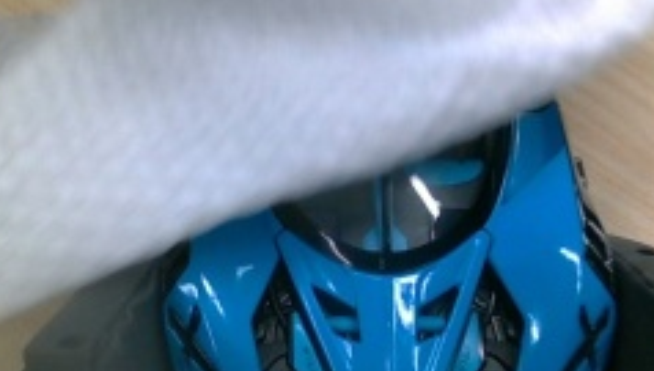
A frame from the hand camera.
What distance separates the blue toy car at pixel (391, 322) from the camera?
7.3 cm.

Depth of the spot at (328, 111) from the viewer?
8.4 cm.

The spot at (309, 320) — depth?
7.3 cm.

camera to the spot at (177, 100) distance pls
8.3 cm.

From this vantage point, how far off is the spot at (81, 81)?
8.3 cm.

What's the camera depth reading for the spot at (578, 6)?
8.6 cm.

